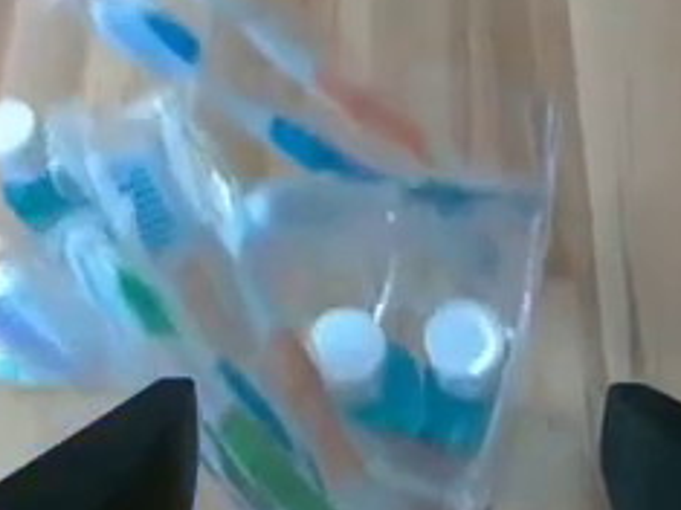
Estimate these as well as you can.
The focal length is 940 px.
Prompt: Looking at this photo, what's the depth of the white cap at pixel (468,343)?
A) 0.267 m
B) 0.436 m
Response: A) 0.267 m

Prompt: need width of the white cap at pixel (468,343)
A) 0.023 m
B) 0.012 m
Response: A) 0.023 m

